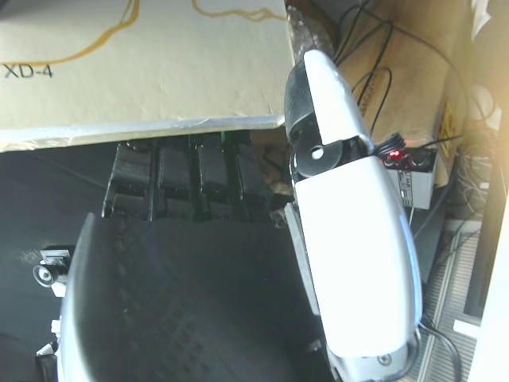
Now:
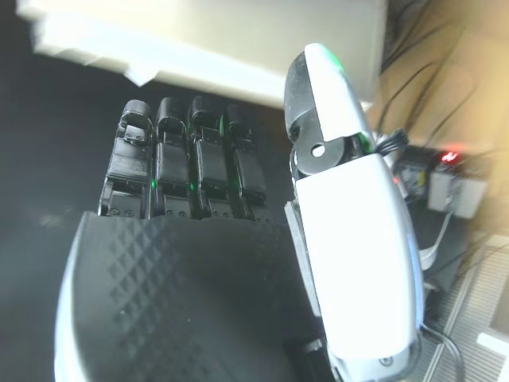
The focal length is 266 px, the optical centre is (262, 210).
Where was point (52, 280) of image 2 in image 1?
[10, 322]
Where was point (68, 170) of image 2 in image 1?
[16, 207]
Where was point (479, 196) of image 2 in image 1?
[429, 187]
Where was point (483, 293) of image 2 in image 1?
[465, 278]
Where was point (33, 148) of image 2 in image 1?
out of view
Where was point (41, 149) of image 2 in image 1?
out of view
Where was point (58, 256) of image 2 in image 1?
[14, 296]
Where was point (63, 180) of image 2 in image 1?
[11, 217]
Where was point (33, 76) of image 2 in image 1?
out of view
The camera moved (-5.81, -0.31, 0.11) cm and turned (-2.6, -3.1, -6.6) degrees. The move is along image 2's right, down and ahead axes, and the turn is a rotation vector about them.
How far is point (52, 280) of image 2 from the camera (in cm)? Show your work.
Match in image 1: (10, 322)
Lens distortion: too large to triangulate
Depth ≈ 53.4 cm
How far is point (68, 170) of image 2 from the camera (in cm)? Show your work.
Match in image 1: (16, 207)
Lens distortion: too large to triangulate
Depth ≈ 51.6 cm
